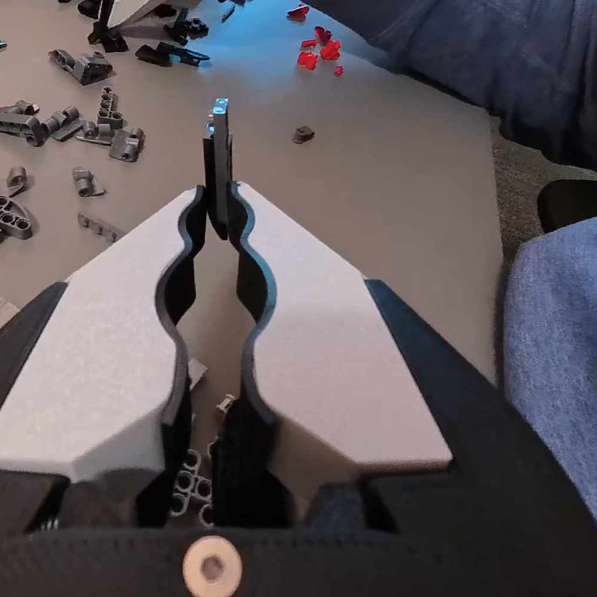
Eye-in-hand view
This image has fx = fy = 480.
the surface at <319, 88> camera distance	0.364 metres
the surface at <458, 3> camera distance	0.347 metres
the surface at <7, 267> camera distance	0.201 metres
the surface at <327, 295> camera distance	0.094 metres
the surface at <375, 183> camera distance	0.326 metres
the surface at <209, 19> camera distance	0.365 metres
